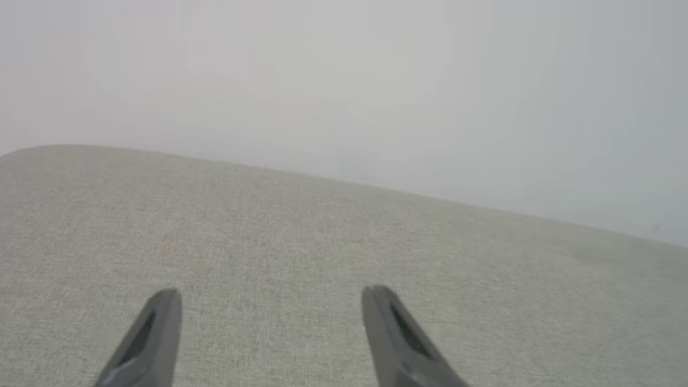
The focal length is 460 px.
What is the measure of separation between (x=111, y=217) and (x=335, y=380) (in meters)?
0.22

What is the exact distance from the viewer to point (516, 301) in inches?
13.56

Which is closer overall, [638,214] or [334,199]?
[334,199]

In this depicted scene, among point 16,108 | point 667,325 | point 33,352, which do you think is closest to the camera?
point 33,352

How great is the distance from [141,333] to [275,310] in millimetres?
200

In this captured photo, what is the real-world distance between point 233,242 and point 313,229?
0.237 ft

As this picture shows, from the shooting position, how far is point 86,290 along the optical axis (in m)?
0.26

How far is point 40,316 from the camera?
9.14 inches

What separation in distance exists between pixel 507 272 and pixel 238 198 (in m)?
0.23

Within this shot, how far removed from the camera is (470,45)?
627 mm

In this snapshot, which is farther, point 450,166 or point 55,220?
point 450,166

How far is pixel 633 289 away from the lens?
0.40 metres

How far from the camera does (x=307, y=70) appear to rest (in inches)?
24.34

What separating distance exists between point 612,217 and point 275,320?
68.1 cm

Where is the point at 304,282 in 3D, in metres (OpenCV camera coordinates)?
(-0.028, 0.061, 0.308)

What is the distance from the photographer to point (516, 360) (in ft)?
0.95

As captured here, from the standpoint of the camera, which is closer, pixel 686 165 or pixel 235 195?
pixel 235 195

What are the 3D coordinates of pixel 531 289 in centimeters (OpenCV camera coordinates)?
(14.1, 7.3, 36.6)

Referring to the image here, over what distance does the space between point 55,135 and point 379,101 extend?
0.47 m

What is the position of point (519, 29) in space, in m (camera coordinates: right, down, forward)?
(0.216, -0.205, 0.623)

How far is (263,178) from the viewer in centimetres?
45.9

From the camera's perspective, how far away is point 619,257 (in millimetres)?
458

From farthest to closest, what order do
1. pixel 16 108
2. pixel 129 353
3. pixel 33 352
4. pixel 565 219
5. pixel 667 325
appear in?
pixel 565 219 > pixel 16 108 > pixel 667 325 > pixel 33 352 > pixel 129 353
